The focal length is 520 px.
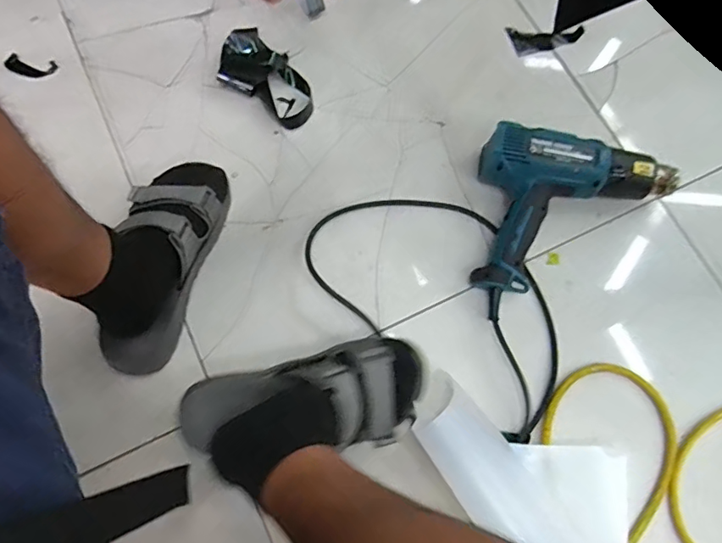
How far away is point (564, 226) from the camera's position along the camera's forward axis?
650 mm

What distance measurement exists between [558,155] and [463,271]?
171 mm

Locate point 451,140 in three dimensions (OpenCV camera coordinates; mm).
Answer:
(119, -173, 685)

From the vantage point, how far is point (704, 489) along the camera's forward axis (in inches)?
21.75

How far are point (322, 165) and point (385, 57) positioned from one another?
0.20 meters

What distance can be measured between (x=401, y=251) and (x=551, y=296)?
18.9 centimetres

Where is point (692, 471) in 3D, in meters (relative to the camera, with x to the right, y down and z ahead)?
(0.357, 0.215, 0.559)

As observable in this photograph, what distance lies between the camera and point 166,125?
2.244 ft

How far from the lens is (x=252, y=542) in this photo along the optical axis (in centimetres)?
51.8

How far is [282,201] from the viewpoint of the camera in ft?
2.13

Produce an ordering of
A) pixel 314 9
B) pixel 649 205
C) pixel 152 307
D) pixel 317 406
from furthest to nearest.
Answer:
pixel 314 9
pixel 649 205
pixel 152 307
pixel 317 406

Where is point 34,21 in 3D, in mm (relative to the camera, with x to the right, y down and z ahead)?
(-459, -351, 728)

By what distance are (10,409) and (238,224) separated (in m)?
0.40

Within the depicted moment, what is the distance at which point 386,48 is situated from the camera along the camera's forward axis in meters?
0.74

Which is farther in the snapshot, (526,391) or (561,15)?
(526,391)

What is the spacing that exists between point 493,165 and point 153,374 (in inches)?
18.02

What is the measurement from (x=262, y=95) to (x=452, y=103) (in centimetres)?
25.7

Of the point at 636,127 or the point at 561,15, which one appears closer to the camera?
the point at 561,15

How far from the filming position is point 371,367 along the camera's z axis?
1.696ft

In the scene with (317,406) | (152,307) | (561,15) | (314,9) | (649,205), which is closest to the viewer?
(561,15)

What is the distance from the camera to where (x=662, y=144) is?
2.294ft

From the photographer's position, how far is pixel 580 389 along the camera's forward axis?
1.936 feet
